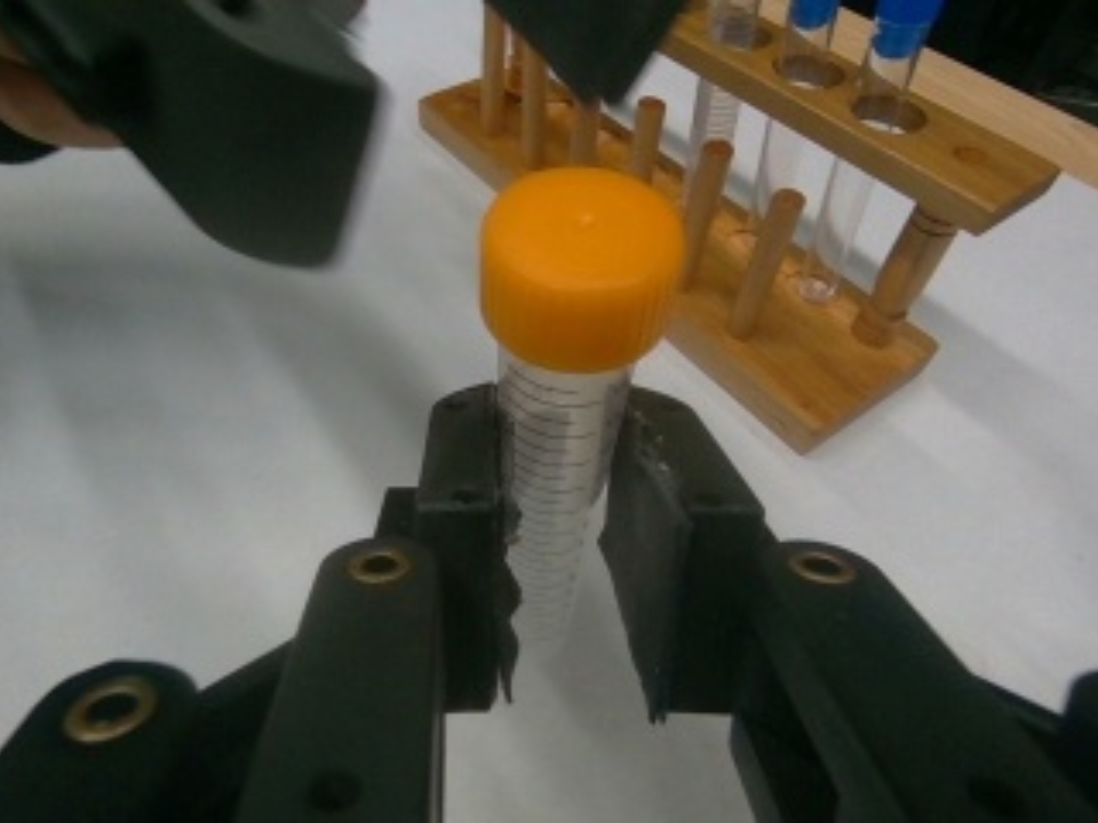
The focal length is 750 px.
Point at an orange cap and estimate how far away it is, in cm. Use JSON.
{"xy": [581, 238], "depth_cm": 6.2}
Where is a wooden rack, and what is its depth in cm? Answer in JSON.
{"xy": [808, 361], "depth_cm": 25.3}
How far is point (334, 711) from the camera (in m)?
0.05
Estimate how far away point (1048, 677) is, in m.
0.20
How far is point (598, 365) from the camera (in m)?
0.07
